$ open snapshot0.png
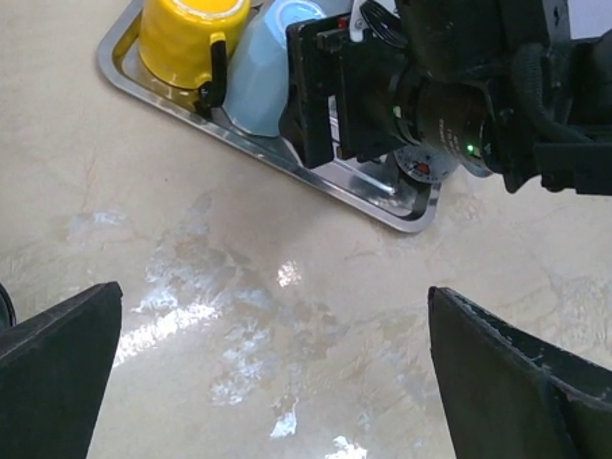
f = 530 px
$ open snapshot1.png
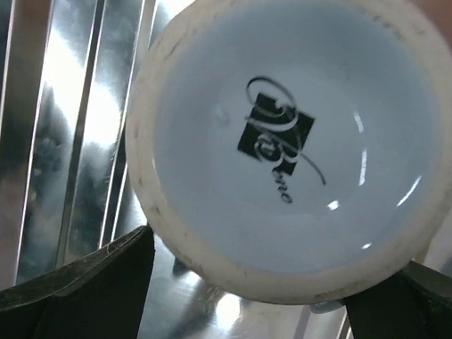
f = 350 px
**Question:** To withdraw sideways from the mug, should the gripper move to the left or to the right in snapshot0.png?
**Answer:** Right

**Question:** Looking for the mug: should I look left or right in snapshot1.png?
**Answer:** Right

